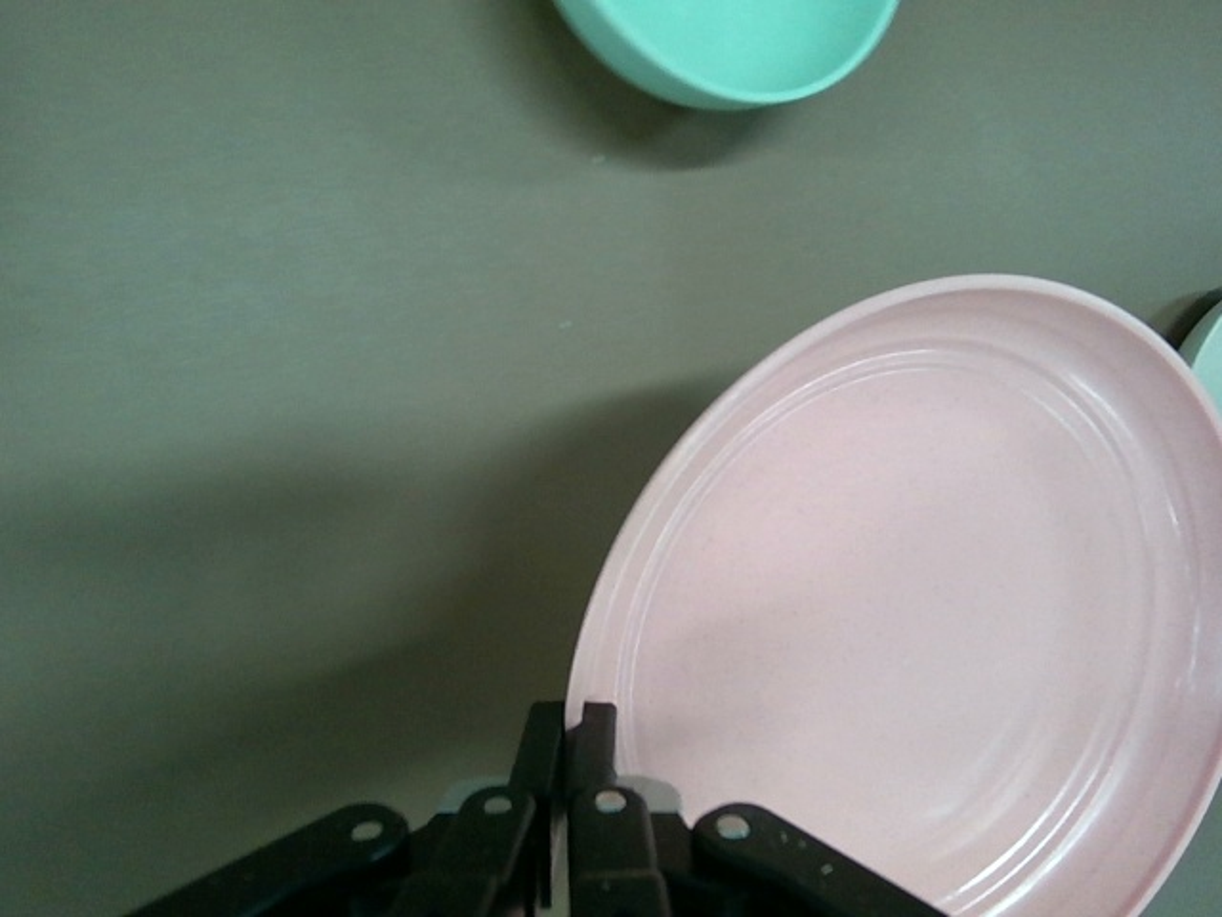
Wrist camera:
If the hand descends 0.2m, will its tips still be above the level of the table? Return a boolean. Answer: false
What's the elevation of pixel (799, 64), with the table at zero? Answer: 0.040m
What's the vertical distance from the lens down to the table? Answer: 0.261m
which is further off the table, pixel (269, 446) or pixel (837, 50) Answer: pixel (837, 50)
